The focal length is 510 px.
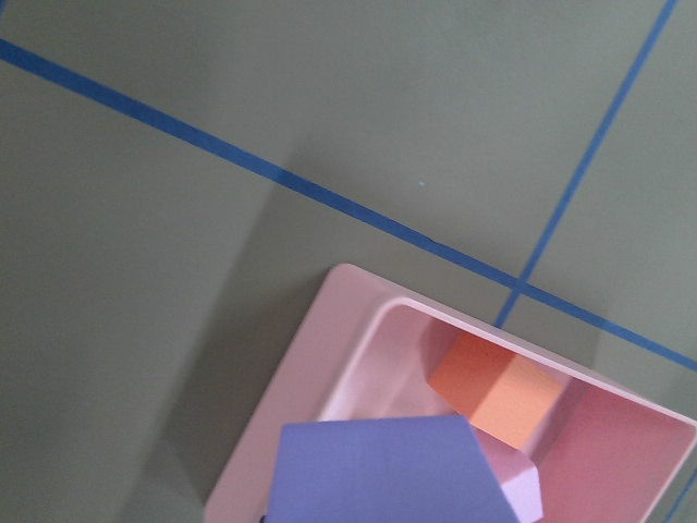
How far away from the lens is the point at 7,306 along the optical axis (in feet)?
0.982

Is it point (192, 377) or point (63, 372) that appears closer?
point (63, 372)

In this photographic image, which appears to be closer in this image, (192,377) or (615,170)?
(192,377)

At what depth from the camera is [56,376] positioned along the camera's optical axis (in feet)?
1.053

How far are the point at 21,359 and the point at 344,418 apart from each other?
228mm

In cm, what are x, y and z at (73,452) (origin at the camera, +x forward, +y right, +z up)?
(33.9, -18.5, -12.7)

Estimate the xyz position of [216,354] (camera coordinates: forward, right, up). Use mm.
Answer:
(352, -92, -63)

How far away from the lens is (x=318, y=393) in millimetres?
296

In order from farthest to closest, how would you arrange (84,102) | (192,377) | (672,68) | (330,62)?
1. (672,68)
2. (192,377)
3. (330,62)
4. (84,102)

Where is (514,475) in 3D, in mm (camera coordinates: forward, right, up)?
(411, 135, -173)

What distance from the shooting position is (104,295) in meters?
0.316

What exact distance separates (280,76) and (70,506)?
0.324 m

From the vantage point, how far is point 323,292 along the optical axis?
0.352m

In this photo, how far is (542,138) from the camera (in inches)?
15.56

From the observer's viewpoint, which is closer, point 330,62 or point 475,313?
point 330,62

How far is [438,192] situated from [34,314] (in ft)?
0.920

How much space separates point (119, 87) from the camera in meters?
0.286

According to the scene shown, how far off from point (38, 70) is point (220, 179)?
0.111 m

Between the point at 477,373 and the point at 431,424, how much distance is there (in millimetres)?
253

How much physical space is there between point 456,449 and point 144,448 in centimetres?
28.9

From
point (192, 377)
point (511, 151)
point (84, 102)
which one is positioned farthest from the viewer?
point (511, 151)

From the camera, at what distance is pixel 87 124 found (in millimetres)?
286

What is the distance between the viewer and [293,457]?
0.139 metres
